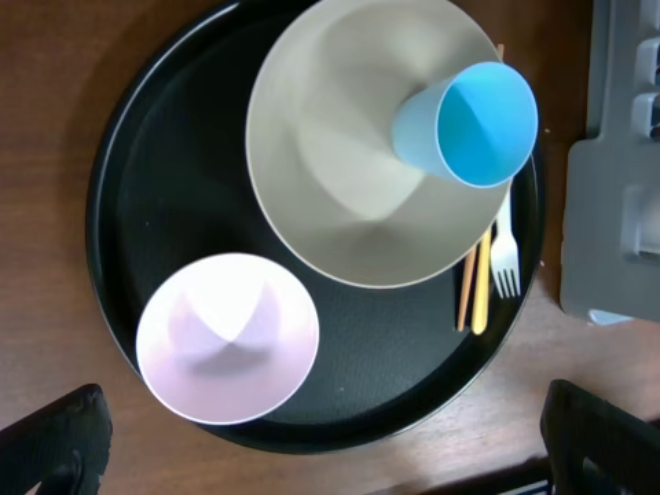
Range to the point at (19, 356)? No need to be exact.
roughly 31 cm
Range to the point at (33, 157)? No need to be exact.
roughly 29 cm
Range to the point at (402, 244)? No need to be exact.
roughly 36 cm
